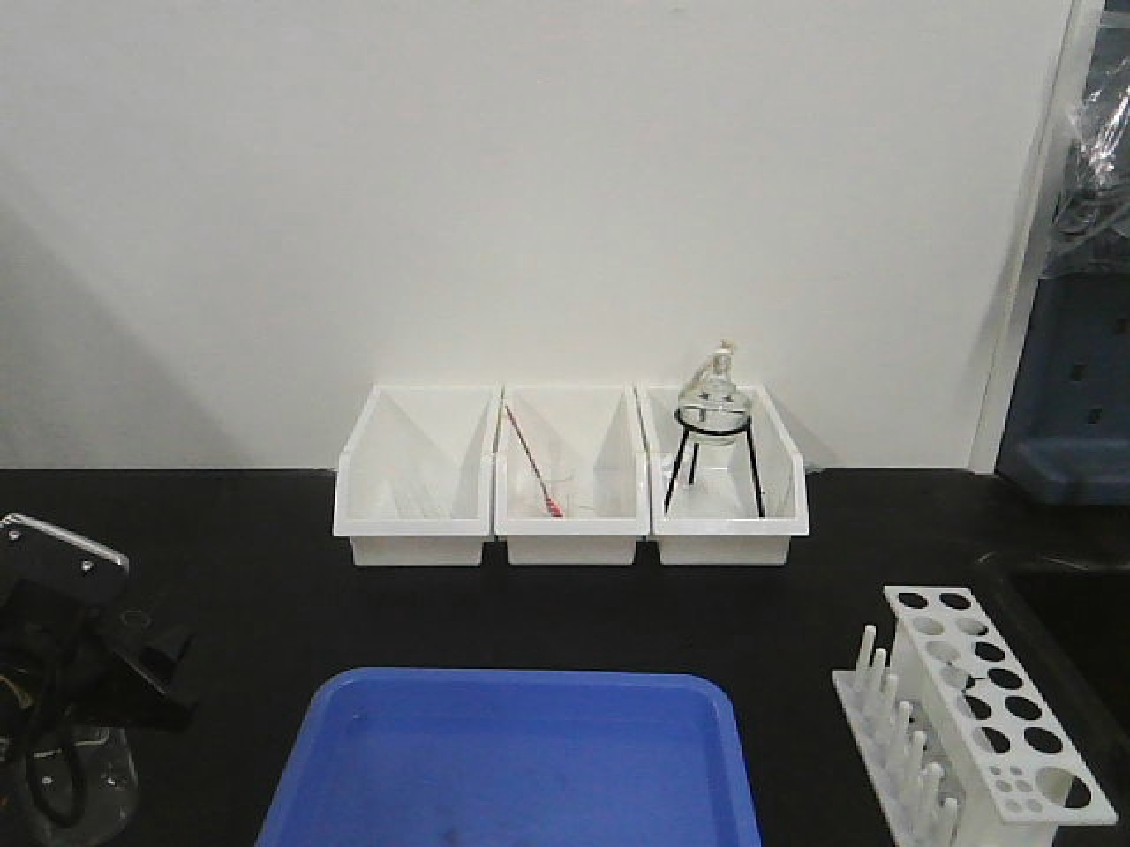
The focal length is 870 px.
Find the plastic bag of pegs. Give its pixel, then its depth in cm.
(1088, 224), 87.6 cm
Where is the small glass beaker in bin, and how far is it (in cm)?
(558, 494), 98.9 cm
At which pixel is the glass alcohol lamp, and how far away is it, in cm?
(712, 404), 93.9 cm
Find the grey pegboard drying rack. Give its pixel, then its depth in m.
(1079, 322), 0.978 m
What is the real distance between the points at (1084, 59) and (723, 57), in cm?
36.0
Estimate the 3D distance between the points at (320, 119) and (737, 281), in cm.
48.8
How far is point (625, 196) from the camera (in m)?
0.95
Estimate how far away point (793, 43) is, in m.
0.89
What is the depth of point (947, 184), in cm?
95.7
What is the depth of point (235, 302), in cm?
100.7
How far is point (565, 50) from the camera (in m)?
0.89
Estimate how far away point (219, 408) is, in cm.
105.3
